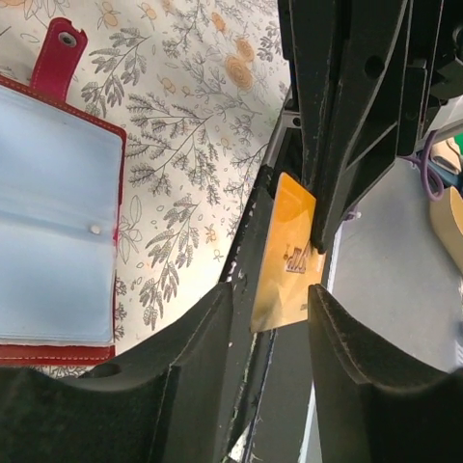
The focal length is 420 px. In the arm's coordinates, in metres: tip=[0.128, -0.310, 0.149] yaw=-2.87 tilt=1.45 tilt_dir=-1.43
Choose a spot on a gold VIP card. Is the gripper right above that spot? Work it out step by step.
Gold VIP card: at (292, 259)
Where the gripper would land: (270, 287)
Offset right in the picture ≈ 0.009 m
Offset up in the picture ≈ 0.013 m
Picture right, in the arm's axes = (cos(yaw), sin(yaw)) = (cos(-2.87), sin(-2.87)) = (-0.963, -0.268)
Picture up, in the arm's axes = (-sin(yaw), cos(yaw)) = (0.268, -0.963)
Move = offset right × picture right + offset up × picture up = 0.009 × (-0.963, -0.268) + 0.013 × (0.268, -0.963) = (-0.005, -0.015) m
Target = tip + move = (0.128, -0.310) + (-0.005, -0.015) = (0.123, -0.325) m
Distance to move = √((-0.005)² + (-0.015)²) = 0.016 m
Lined up (within 0.02 m)? 0.016 < 0.02, so yes
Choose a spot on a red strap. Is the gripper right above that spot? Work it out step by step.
Red strap: at (65, 40)
Where the gripper would land: (270, 287)
Offset right in the picture ≈ -0.072 m
Offset up in the picture ≈ 0.162 m
Picture right, in the arm's axes = (cos(yaw), sin(yaw)) = (cos(-2.87), sin(-2.87)) = (-0.963, -0.268)
Picture up, in the arm's axes = (-sin(yaw), cos(yaw)) = (0.268, -0.963)
Move = offset right × picture right + offset up × picture up = -0.072 × (-0.963, -0.268) + 0.162 × (0.268, -0.963) = (0.113, -0.137) m
Target = tip + move = (0.128, -0.310) + (0.113, -0.137) = (0.241, -0.447) m
Distance to move = √(0.113² + (-0.137)²) = 0.178 m
Lined up (within 0.02 m)? 0.178 ≥ 0.02, so no
